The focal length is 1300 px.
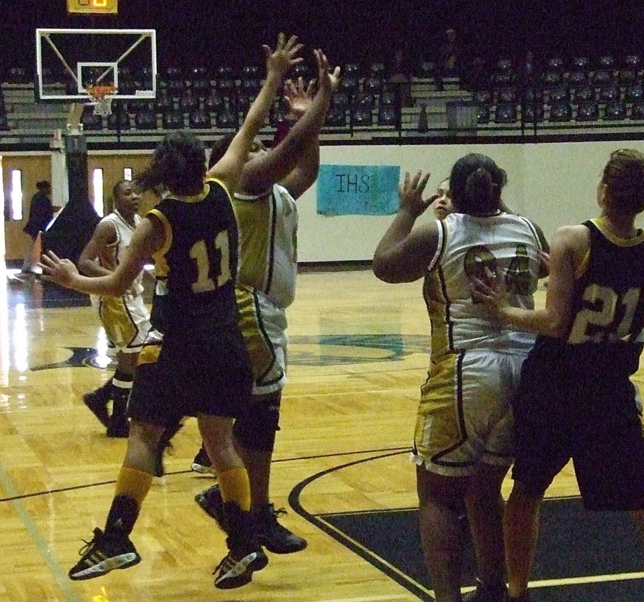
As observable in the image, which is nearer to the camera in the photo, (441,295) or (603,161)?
(441,295)

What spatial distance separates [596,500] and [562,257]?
2.48 ft

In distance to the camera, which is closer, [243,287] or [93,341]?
[243,287]

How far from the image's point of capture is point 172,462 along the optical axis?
7.37m

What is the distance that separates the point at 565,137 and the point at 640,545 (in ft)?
69.6

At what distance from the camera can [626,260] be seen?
3946mm

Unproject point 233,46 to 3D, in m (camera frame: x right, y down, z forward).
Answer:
(-1.93, -5.57, 28.54)

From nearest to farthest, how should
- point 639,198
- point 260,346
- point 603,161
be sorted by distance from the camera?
point 639,198 → point 260,346 → point 603,161

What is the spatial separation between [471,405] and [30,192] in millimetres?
23326

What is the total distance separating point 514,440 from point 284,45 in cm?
186

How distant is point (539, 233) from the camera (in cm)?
435

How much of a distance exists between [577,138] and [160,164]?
22.1 m

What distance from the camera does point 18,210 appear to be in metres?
26.6

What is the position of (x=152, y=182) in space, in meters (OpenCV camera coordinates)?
(-0.62, -0.43, 4.75)

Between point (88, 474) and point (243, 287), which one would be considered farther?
point (88, 474)

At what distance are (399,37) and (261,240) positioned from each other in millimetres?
24317

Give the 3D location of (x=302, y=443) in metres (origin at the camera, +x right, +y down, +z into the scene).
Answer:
(-0.12, 0.86, 7.86)

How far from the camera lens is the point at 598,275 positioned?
12.9 ft

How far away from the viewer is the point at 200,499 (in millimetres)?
5506

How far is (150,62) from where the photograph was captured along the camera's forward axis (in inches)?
974

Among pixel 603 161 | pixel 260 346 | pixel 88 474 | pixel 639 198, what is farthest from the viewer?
pixel 603 161

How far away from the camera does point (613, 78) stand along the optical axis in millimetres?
26195

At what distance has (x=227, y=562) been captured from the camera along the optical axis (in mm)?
4686
